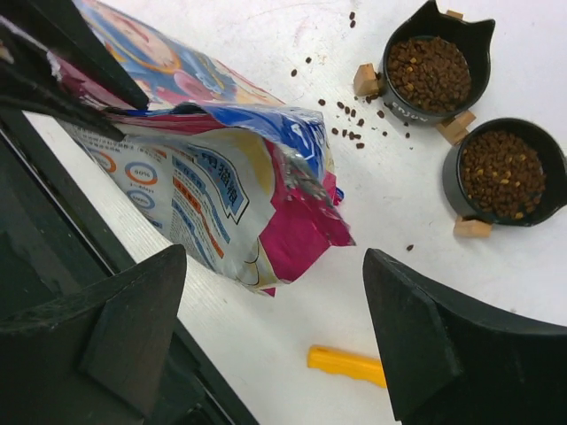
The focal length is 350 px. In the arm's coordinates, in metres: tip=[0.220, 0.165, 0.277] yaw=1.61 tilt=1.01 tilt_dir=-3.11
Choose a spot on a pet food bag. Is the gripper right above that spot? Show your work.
Pet food bag: pixel (243, 227)
Where the gripper would land: (275, 255)
Offset right in the picture ≈ -0.017 m
Offset up in the picture ≈ 0.015 m
Picture right, in the arm's axes = (cos(yaw), sin(yaw)) = (cos(1.61), sin(1.61)) = (-0.039, 0.999)
Picture up, in the arm's axes = (-sin(yaw), cos(yaw)) = (-0.999, -0.039)
Move = offset right × picture right + offset up × picture up = -0.017 × (-0.039, 0.999) + 0.015 × (-0.999, -0.039) = (-0.014, -0.018) m
Goal = tip + move = (0.220, 0.165) + (-0.014, -0.018) = (0.206, 0.147) m
Length of the move = √((-0.014)² + (-0.018)²) = 0.023 m
Lined up (within 0.02 m)? 0.023 ≥ 0.02, so no
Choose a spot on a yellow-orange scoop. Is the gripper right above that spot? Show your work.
Yellow-orange scoop: pixel (331, 360)
Where the gripper would land: (275, 255)
Offset right in the picture ≈ 0.063 m
Offset up in the picture ≈ -0.114 m
Picture right, in the arm's axes = (cos(yaw), sin(yaw)) = (cos(1.61), sin(1.61)) = (-0.039, 0.999)
Picture up, in the arm's axes = (-sin(yaw), cos(yaw)) = (-0.999, -0.039)
Move = offset right × picture right + offset up × picture up = 0.063 × (-0.039, 0.999) + (-0.114) × (-0.999, -0.039) = (0.111, 0.067) m
Goal = tip + move = (0.220, 0.165) + (0.111, 0.067) = (0.331, 0.232) m
Length of the move = √(0.111² + 0.067²) = 0.130 m
Lined up (within 0.02 m)? 0.130 ≥ 0.02, so no
